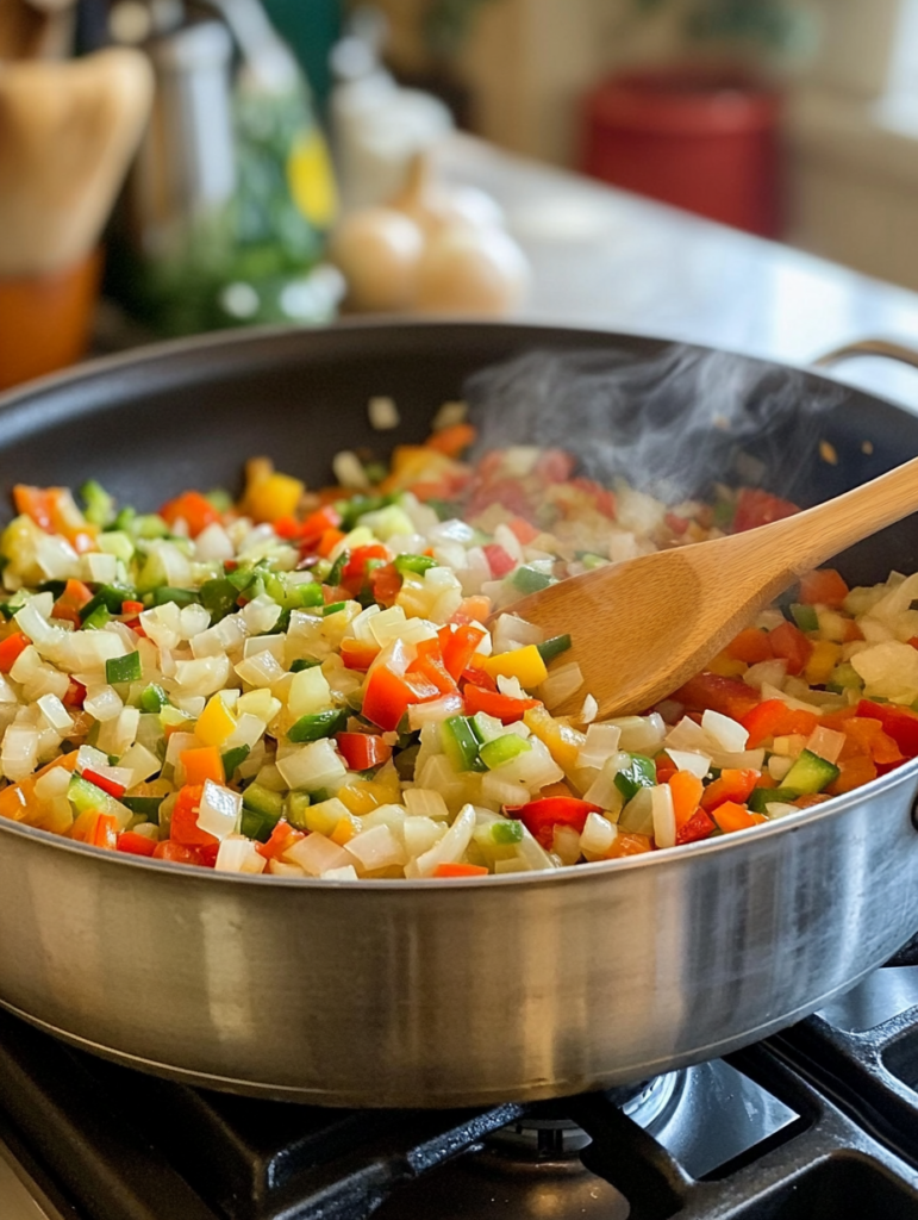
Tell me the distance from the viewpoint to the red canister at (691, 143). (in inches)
I'd say 66.1 in.
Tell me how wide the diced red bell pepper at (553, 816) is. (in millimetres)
Around 15 mm, I'd say.
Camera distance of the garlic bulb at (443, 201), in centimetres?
The camera is 105.5 cm from the garlic bulb at (443, 201).
